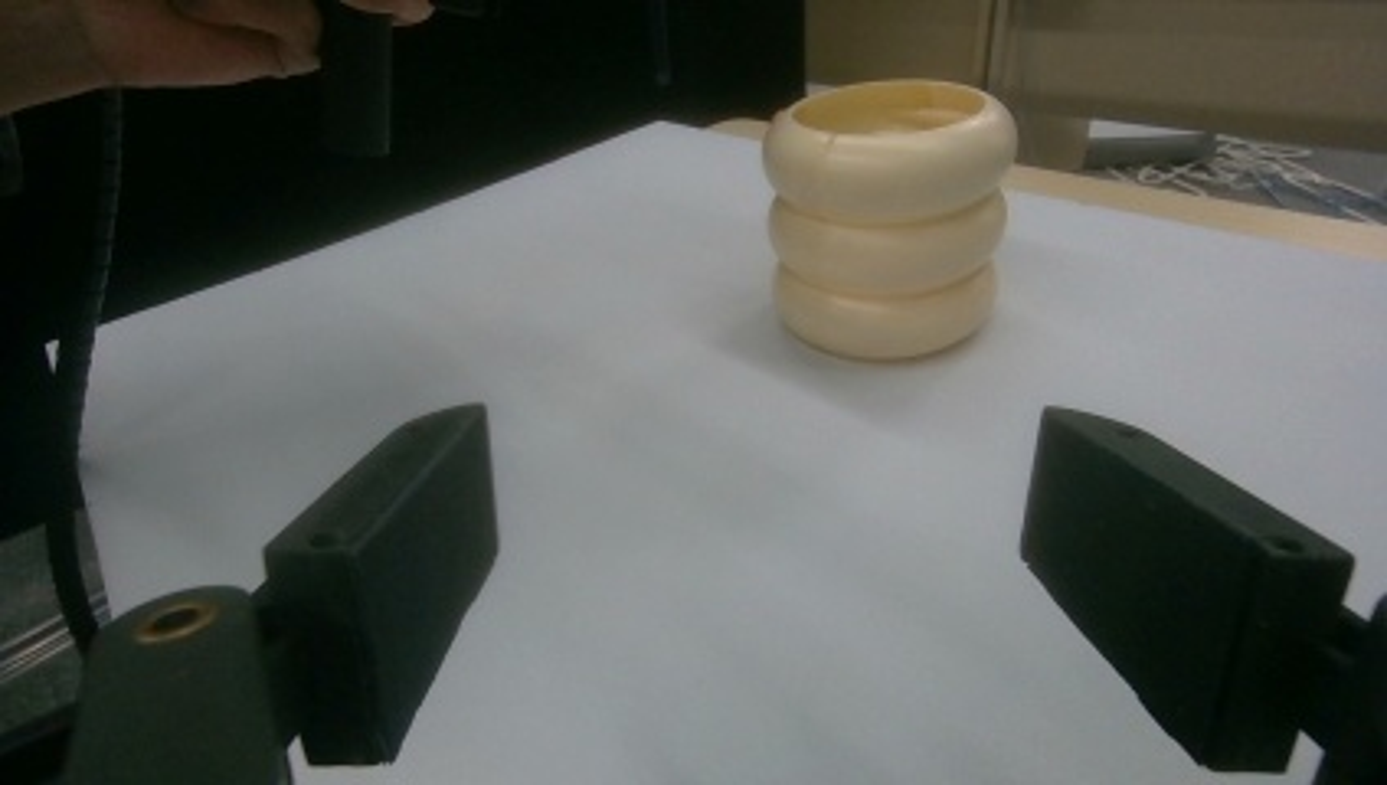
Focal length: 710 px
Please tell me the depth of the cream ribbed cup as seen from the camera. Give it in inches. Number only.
10.7
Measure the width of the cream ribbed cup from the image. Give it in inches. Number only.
3.8
